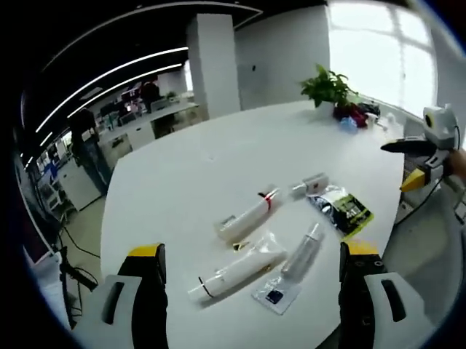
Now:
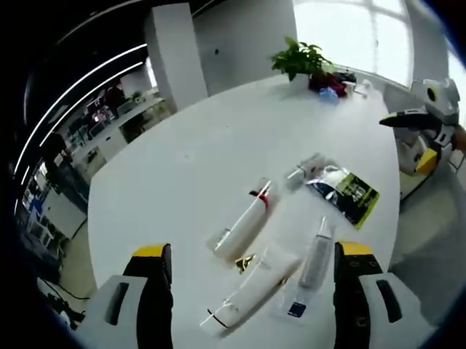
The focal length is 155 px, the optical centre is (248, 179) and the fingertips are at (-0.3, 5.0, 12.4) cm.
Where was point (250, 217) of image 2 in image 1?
[254, 213]
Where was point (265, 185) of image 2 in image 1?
[272, 190]
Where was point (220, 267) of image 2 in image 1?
[219, 247]
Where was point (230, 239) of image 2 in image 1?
[233, 227]
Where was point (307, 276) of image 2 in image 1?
[290, 267]
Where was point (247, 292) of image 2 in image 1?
[236, 268]
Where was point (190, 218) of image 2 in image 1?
[204, 206]
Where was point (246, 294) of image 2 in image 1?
[235, 270]
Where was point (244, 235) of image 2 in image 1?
[246, 225]
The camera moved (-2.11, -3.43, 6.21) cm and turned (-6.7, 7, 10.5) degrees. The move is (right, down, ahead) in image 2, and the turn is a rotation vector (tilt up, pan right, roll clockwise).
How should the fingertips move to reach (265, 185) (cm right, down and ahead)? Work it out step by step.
Same point in image 1: (272, 190)
Lens distortion: small
Without the rotation = (272, 190) rotated by (6.7, -7, -10.5) degrees = (253, 169)
Parallax in y = 169 − 185 = -16 px
Pixels from centre = 169 − 179 = -10 px
Depth = (focal length × move down − pixels from centre × move ahead) / parallax = (155 × (-3.43) − (-10) × 6.21) / (-16) = (-531.65 − (-62.1)) / (-16) = -469.55 / (-16) = 29.3 cm
Right of the camera = (x − centre x) × depth / focal length = (265 − 248) × 29.3 / 155 = 3.2 cm
Down from the camera = (y − centre y) × depth / focal length = (185 − 179) × 29.3 / 155 = 1.1 cm
Offset = (right, down, depth) − fingertips = (3.2, 1.1, 29.3) − (-0.3, 5.0, 12.4) = (3.5, -3.9, 16.9) cm
Between the fingers? no
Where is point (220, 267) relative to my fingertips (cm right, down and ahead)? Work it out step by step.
Same point in image 1: (219, 247)
Lens distortion: too large to triangulate
Depth ≈ 22.6 cm
Right of the camera ≈ -4.7 cm
Down from the camera ≈ 14.7 cm
Offset = (right, down, depth) − fingertips = (-4.7, 14.7, 22.6) − (-0.3, 5.0, 12.4) = (-4.4, 9.7, 10.2) cm
Between the fingers? no
